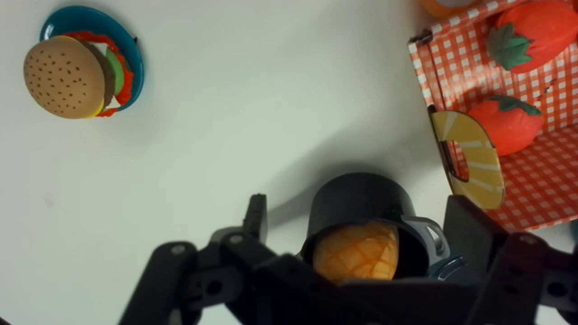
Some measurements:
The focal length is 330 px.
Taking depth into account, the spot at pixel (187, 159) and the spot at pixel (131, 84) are 10 centimetres apart.
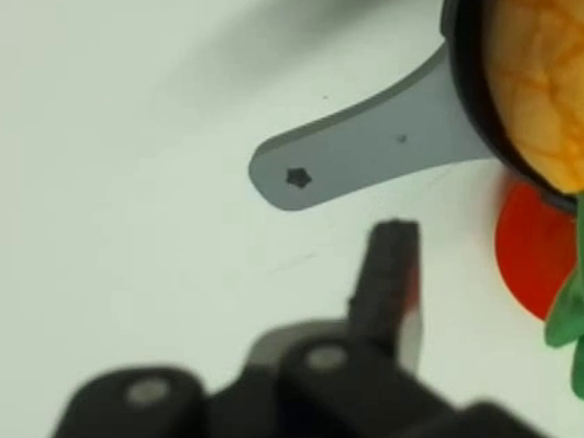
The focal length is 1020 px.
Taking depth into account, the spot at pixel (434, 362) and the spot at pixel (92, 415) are 32 centimetres apart.
